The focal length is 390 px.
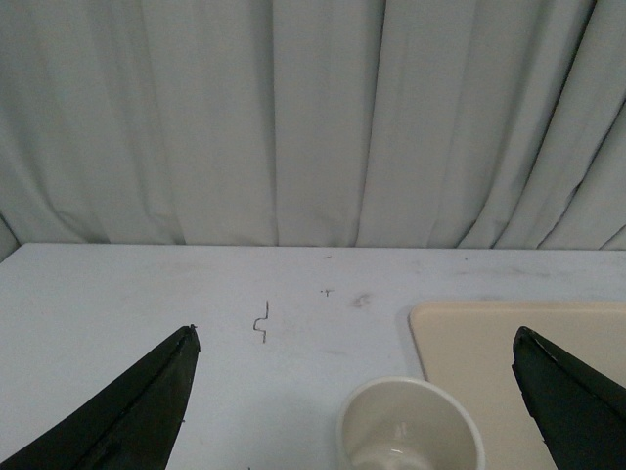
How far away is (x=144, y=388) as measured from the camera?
0.07 m

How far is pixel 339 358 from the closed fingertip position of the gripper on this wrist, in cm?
33.3

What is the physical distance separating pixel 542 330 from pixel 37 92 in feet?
2.17

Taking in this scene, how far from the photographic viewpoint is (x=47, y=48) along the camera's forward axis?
421mm

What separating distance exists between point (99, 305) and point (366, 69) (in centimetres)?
42.8

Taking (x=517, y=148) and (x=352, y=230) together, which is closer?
(x=517, y=148)

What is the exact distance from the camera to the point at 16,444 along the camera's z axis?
0.33 m

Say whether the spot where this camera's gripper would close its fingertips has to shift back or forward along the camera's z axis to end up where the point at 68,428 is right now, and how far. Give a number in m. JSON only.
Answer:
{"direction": "back", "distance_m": 0.037}

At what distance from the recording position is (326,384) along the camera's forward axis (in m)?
0.39

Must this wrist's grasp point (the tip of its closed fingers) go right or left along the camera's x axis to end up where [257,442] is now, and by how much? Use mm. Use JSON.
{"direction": "left", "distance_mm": 56}

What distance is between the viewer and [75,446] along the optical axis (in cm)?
6.1

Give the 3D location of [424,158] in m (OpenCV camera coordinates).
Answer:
(0.142, -0.105, 0.494)

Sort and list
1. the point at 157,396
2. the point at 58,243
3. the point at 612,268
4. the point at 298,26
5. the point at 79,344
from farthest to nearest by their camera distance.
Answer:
the point at 58,243
the point at 612,268
the point at 79,344
the point at 298,26
the point at 157,396

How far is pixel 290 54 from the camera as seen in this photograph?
1.376 feet

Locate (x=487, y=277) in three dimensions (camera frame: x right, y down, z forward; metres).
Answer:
(0.248, 0.052, 0.552)

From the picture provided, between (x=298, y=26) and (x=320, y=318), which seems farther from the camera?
(x=320, y=318)

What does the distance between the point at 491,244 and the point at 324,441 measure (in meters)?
0.42

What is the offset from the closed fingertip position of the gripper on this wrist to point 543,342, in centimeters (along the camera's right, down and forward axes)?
(4.5, 0.2, -1.1)

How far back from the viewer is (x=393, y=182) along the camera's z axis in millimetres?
517

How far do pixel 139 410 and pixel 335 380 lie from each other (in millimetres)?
343

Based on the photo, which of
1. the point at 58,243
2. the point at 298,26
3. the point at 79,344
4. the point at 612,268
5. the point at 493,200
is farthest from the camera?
the point at 58,243

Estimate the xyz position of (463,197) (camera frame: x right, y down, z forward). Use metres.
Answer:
(0.211, -0.061, 0.545)

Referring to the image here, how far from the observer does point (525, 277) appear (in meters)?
0.55

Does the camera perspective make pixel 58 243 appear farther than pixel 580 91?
Yes

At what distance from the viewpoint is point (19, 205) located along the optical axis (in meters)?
0.56

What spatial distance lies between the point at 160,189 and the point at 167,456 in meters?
0.50

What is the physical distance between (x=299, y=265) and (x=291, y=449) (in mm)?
276
